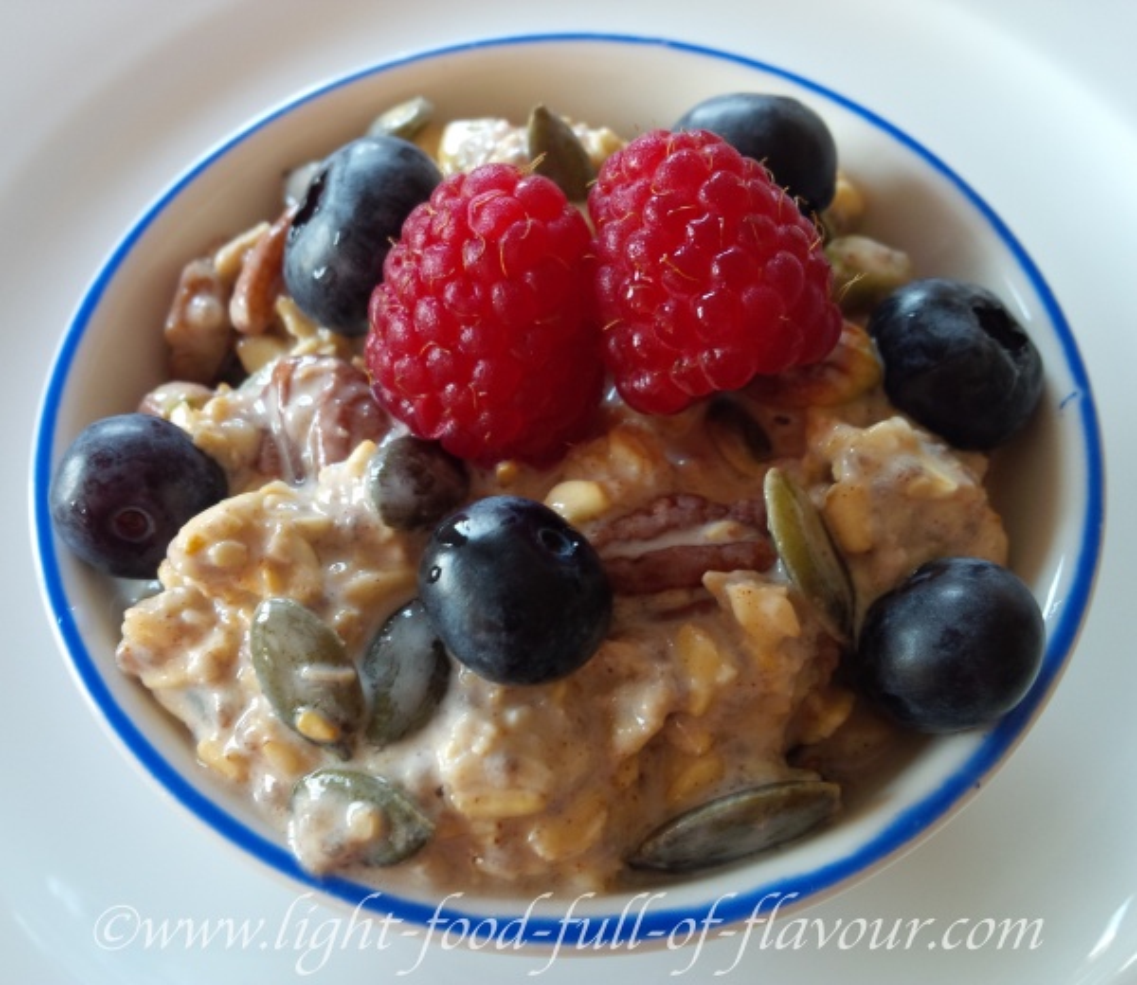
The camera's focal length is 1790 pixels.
Let me know whether the point at (364, 430) is farther from the camera than 8 centimetres.
(A) Yes
(B) No
A
Would you say the red raspberry seen at (487, 321) sits under 22 centimetres away from the camera?
(A) No
(B) Yes
B
Seen from the camera, which is farther off, the blue rim of bowl seen at (647, 919) or the blueberry seen at (353, 228)?
(A) the blueberry
(B) the blue rim of bowl
A
